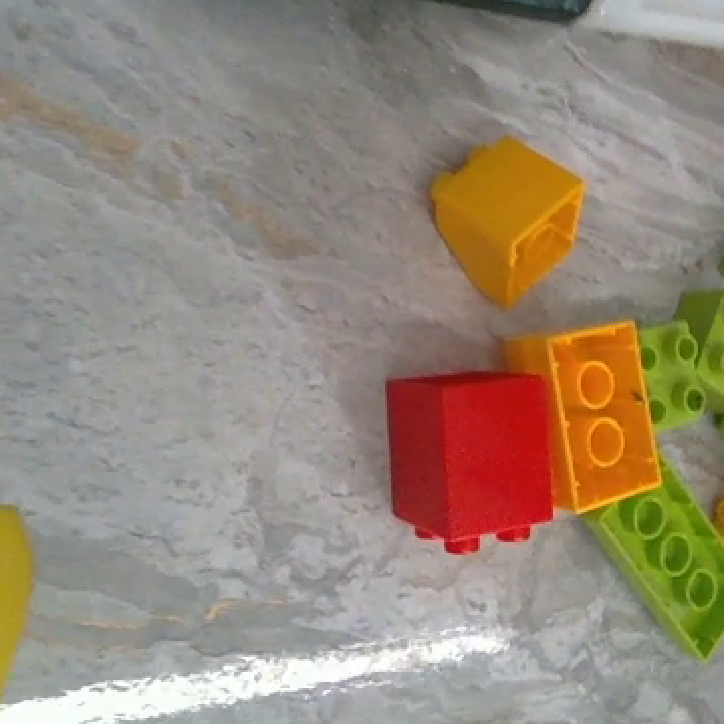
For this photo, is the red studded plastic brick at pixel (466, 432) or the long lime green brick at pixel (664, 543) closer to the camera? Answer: the red studded plastic brick
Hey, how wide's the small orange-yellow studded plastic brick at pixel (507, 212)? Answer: 3.9cm
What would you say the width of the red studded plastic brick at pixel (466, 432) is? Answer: 4.2cm
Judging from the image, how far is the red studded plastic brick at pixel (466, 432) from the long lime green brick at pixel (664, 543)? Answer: 9.4cm
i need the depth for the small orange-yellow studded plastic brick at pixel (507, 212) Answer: 21.8cm
